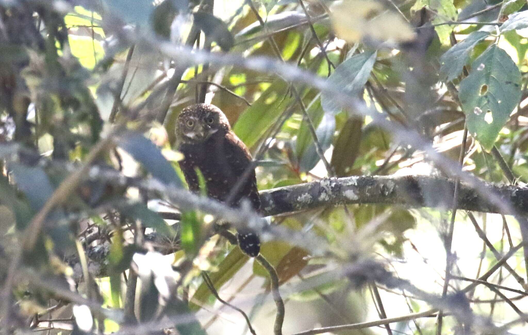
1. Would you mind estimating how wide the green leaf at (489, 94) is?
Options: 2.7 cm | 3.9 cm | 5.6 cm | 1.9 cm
5.6 cm
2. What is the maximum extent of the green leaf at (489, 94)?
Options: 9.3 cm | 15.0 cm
9.3 cm
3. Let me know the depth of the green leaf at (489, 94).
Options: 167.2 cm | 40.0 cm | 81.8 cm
81.8 cm
